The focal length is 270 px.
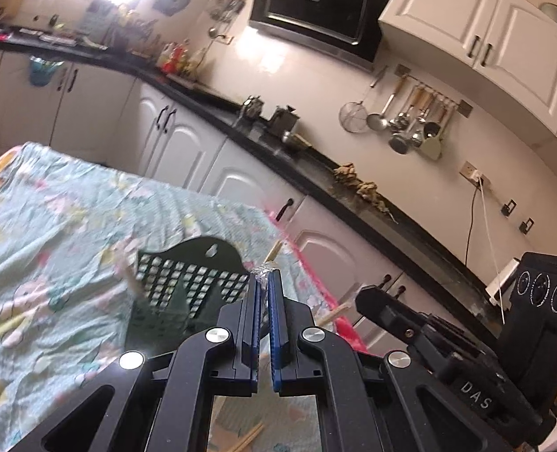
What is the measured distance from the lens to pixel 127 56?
51.59 inches

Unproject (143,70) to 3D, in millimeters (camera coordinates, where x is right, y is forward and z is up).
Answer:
(-740, 1211, 867)

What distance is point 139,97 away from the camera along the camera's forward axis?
1.25 meters

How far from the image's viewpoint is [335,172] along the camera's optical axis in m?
1.20

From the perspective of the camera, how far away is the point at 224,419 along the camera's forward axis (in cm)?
27.6

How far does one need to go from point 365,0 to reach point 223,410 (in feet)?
5.00

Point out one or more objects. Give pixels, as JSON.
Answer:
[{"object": "dark green plastic basket", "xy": [190, 284]}]

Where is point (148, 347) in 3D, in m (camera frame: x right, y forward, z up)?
(-0.152, 0.277, -0.147)

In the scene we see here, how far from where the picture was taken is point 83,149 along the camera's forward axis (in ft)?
4.14

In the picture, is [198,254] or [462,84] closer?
[198,254]

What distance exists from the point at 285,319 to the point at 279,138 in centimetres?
127.9

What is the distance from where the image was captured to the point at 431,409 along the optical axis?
0.173 feet

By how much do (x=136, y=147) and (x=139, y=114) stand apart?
0.610 ft

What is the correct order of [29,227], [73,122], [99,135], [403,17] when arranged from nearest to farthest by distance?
[29,227]
[403,17]
[73,122]
[99,135]

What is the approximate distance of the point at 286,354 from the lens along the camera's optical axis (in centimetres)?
7.6

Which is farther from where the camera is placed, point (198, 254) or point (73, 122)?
point (73, 122)

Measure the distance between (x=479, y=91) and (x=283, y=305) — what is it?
1.32 m

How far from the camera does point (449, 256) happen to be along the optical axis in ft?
3.68
